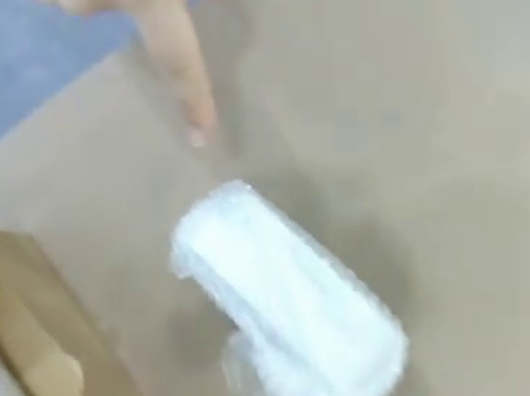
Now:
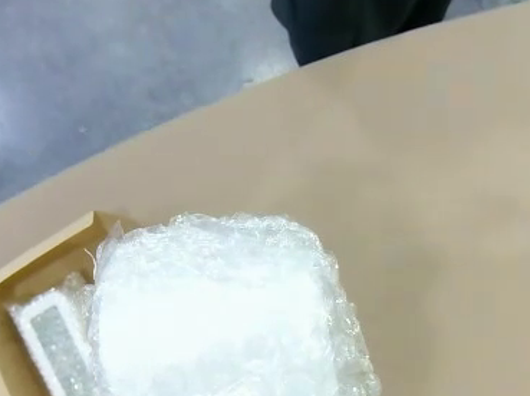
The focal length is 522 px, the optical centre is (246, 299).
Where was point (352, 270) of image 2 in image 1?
[349, 241]
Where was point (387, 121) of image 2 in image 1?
[351, 27]
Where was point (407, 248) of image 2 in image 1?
[419, 194]
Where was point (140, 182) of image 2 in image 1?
[32, 184]
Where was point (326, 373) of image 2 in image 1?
moved
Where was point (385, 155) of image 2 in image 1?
[360, 72]
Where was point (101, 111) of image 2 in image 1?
hidden
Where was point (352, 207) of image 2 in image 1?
[329, 151]
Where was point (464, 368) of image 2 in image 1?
out of view
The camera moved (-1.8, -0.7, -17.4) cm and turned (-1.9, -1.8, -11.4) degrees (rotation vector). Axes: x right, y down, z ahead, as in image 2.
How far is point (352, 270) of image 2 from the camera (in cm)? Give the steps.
Match in image 1: (349, 241)
Lens distortion: small
Corrected for the turn = (349, 241) rotated by (1.9, 1.8, 11.4) degrees = (378, 246)
Disparity in x = 378 - 352 = 26 px
Pixels from centre = 378 - 246 = 132 px
Depth = (focal length * move right - pixels from centre * move ahead) / disparity = (522 * (-1.8) - 132 * (-17.4)) / 26 = (-939.6 - (-2296.8)) / 26 = 1357.2 / 26 = 52.2 cm
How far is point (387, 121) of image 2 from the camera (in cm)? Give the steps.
Match in image 1: (351, 27)
Lens distortion: too large to triangulate
Estimated depth ~ 51.2 cm
